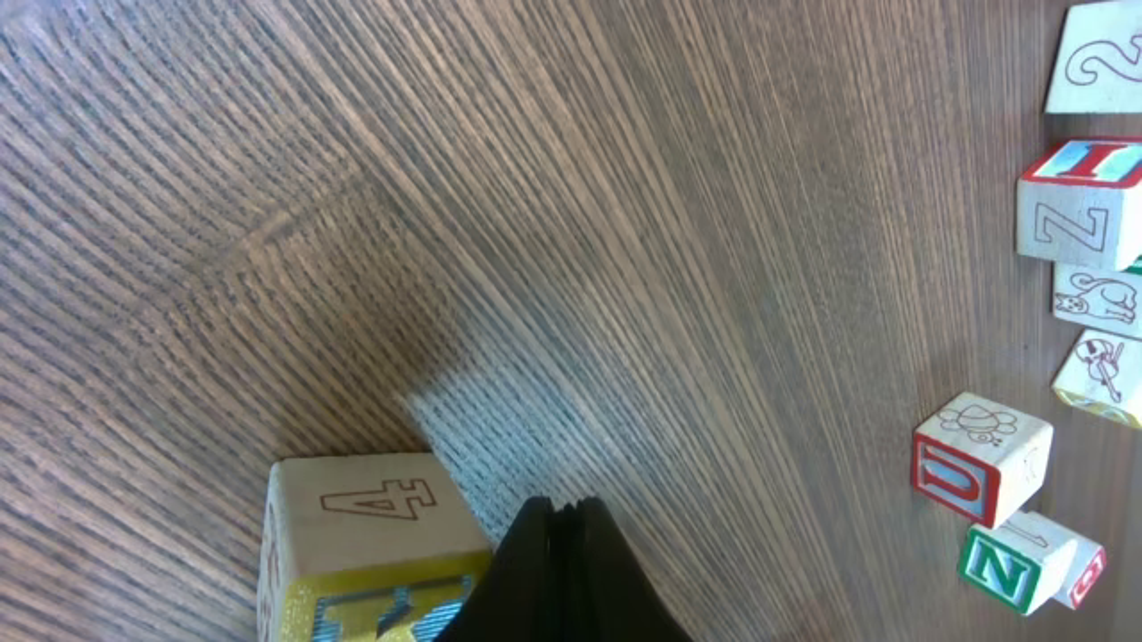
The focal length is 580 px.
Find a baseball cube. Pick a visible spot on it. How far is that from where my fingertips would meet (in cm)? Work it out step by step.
Where the fingertips would meet: pixel (566, 527), depth ≈ 9.5 cm
Baseball cube: pixel (982, 444), depth ≈ 19.2 cm
Forward = object depth - fingertip depth = 19.2 - 9.5 = 9.7 cm
Right of the fingertips ≈ 13.9 cm
Down from the fingertips ≈ 0.7 cm
Total distance = √(forward² + right² + down²) = √(9.7² + 13.9² + 0.7²) = 17.0 cm
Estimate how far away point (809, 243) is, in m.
0.148
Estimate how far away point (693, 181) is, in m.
0.123
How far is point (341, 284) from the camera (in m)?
0.094
